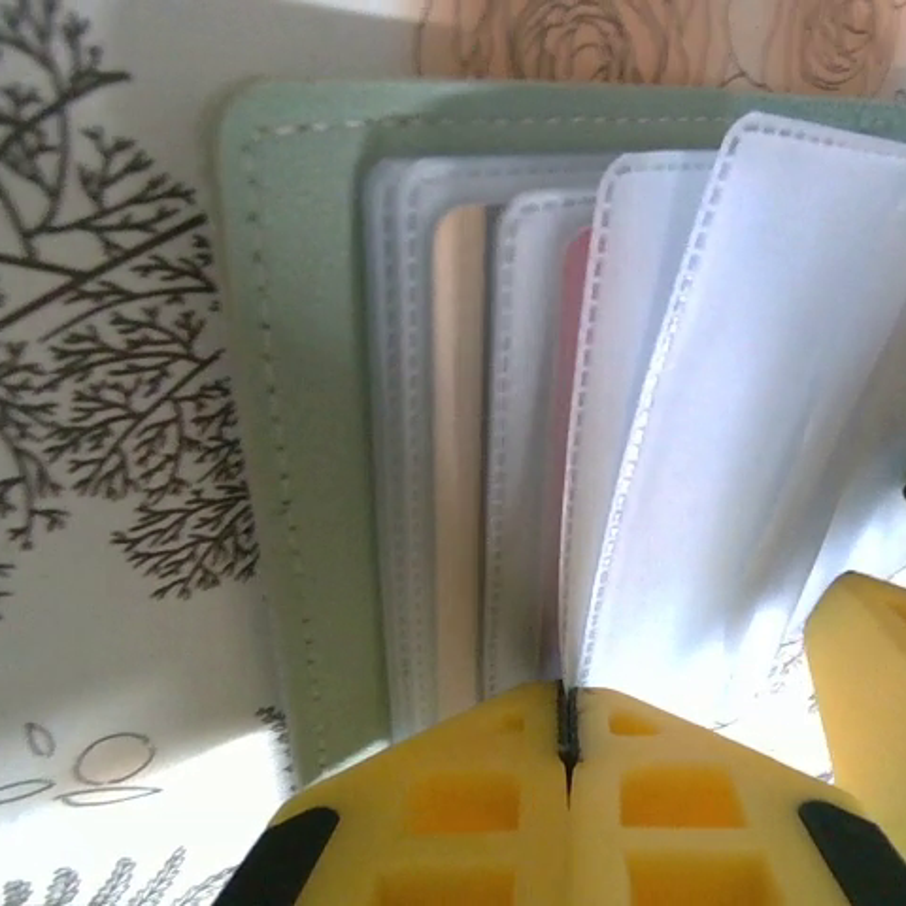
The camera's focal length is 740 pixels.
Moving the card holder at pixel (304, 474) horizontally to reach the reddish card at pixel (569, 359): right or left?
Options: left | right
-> right
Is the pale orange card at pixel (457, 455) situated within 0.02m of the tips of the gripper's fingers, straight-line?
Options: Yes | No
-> No
